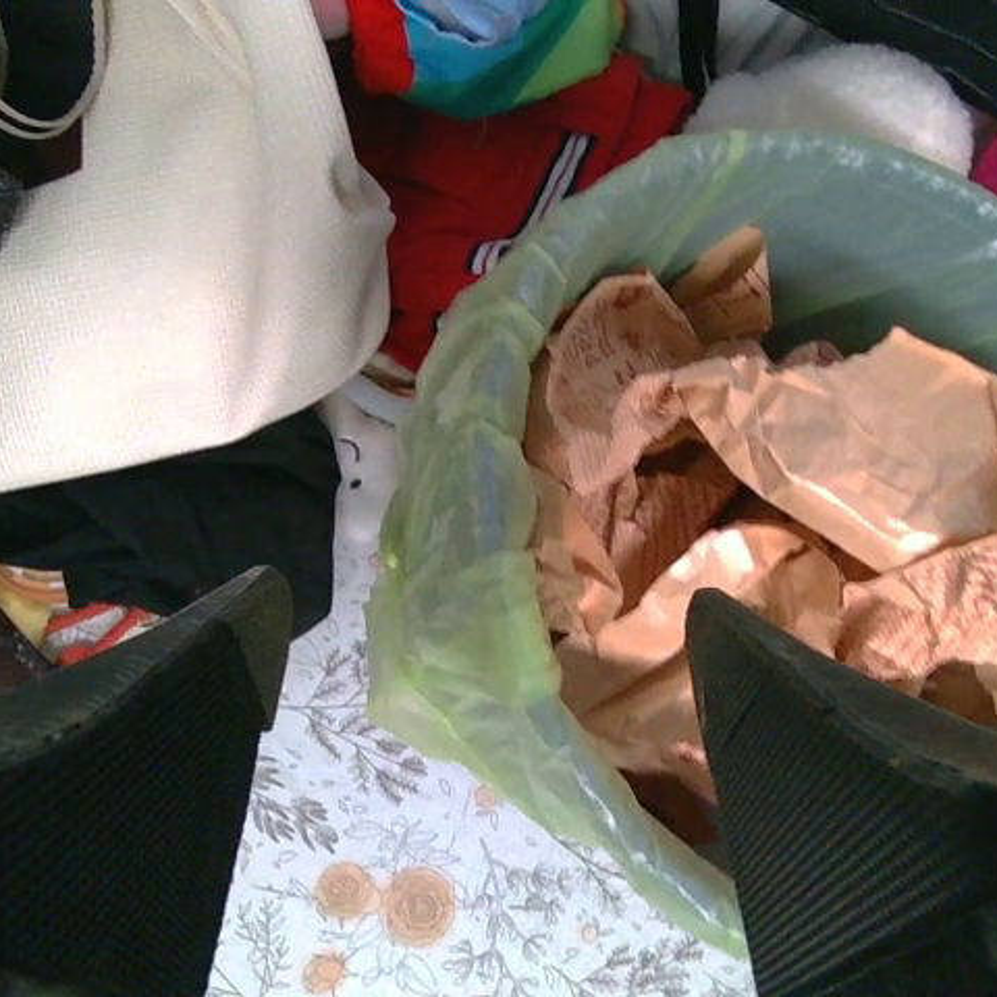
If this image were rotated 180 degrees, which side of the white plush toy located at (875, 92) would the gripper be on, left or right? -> right
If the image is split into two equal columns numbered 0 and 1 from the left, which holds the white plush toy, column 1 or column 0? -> column 1
